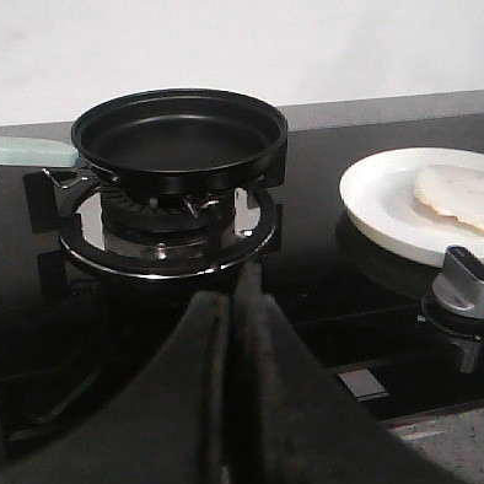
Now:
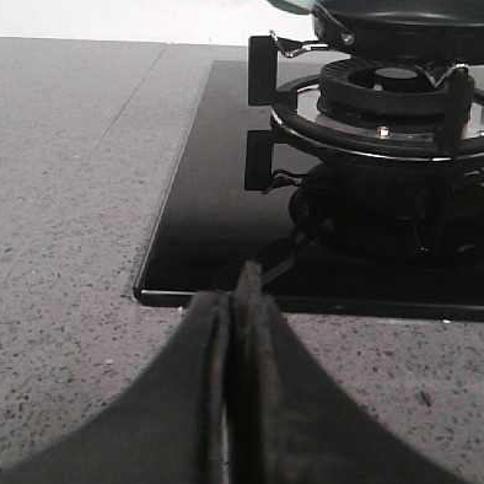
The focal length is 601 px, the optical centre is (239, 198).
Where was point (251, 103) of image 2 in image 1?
[35, 232]
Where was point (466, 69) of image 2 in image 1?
[218, 204]
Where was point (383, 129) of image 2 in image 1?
[160, 246]
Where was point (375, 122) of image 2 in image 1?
[153, 238]
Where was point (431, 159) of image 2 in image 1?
[202, 272]
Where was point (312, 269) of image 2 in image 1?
hidden
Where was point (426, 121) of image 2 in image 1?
[196, 233]
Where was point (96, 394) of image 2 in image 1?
out of view
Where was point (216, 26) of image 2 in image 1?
out of view
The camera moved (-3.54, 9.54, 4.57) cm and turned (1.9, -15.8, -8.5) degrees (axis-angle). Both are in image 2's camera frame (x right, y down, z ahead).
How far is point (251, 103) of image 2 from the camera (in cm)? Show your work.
Match in image 1: (35, 232)
Lens distortion: small
With the camera's turn undone = (35, 232) rotated by (-1.9, 15.8, 8.5) degrees = (203, 233)
Shift in y = 233 - 103 = 130 px
Pixels from centre = 233 - 198 = 35 px
Depth = (focal length * move down - pixels from centre * move ahead) / shift = (601 * 9.54 - 35 * 4.57) / 130 = (5733.54 - 159.95) / 130 = 5573.59 / 130 = 42.9 cm
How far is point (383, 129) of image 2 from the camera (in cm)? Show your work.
Match in image 1: (160, 246)
Lens distortion: small
With the camera's turn undone = (160, 246) rotated by (-1.9, 15.8, 8.5) degrees = (318, 266)
Shift in y = 266 - 129 = 137 px
Pixels from centre = 266 - 198 = 68 px
Depth = (focal length * move down - pixels from centre * move ahead) / shift = (601 * 9.54 - 68 * 4.57) / 137 = (5733.54 - 310.76) / 137 = 5422.78 / 137 = 39.6 cm
